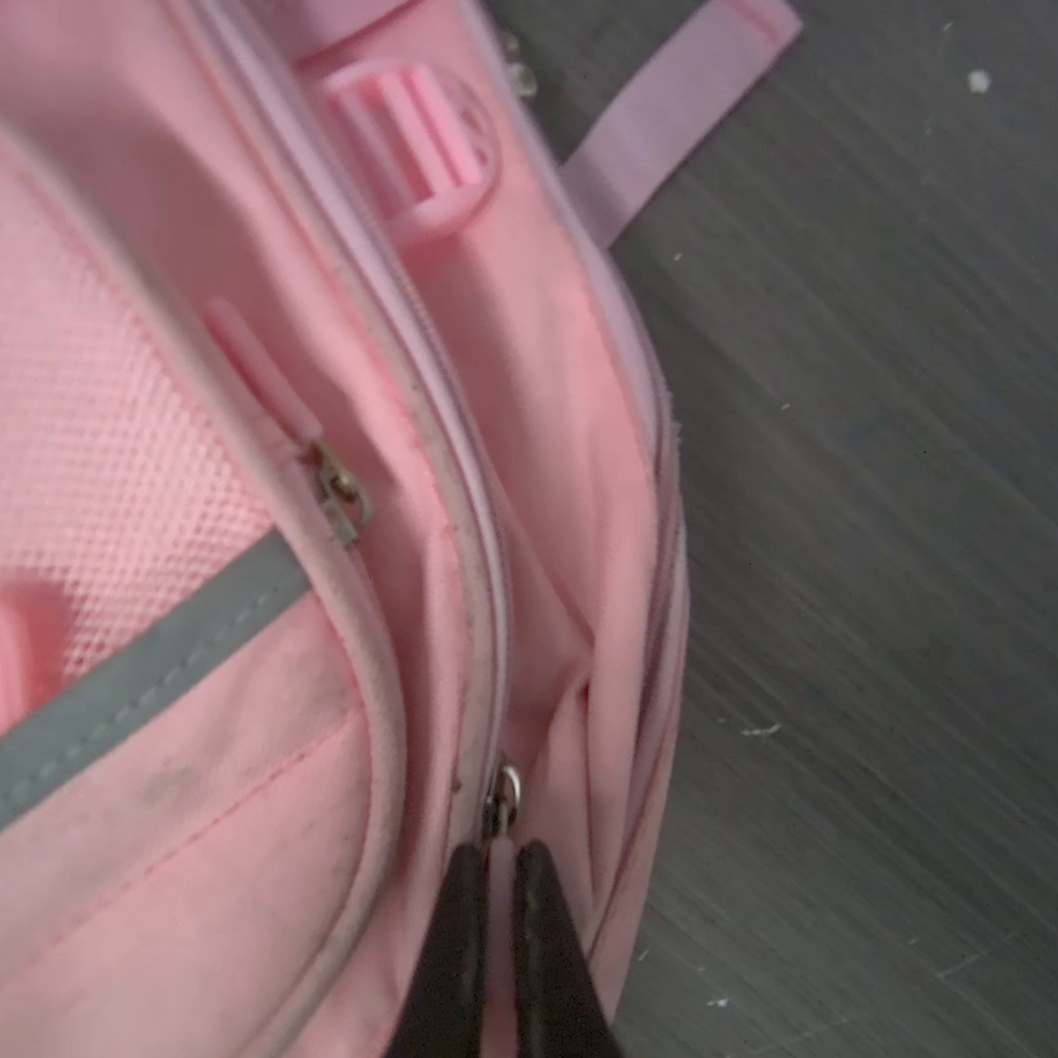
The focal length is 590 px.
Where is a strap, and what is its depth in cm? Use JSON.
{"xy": [726, 46], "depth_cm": 18.7}
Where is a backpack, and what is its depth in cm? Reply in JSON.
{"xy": [191, 575], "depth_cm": 8.4}
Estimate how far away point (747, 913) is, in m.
0.170
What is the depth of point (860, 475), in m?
0.182
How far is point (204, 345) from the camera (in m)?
0.081
